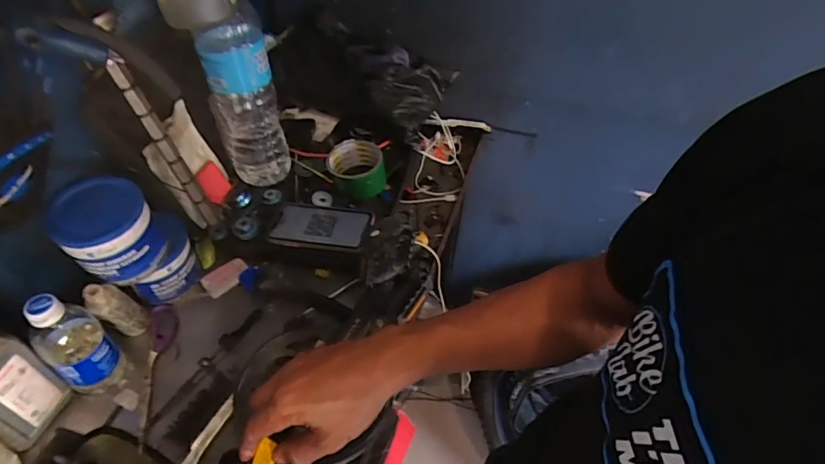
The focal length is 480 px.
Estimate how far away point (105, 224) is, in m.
0.54
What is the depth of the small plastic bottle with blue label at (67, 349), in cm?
55.8
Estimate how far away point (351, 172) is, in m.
0.72
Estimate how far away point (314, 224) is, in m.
0.71
